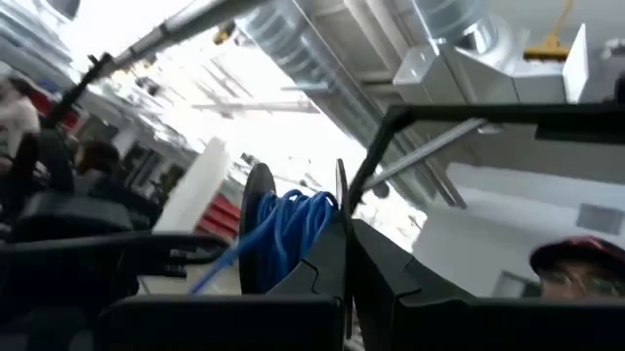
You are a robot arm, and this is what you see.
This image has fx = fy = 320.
Q: distance from camera to the point at (486, 243) (metres)? Just the number.
A: 3.13
Q: Which object has the greater depth, the point at (503, 257) or the point at (578, 47)?
A: point at (503, 257)
Q: Can you tell how far the point at (335, 250) is from the camera (metres)? Just the number.
A: 0.08
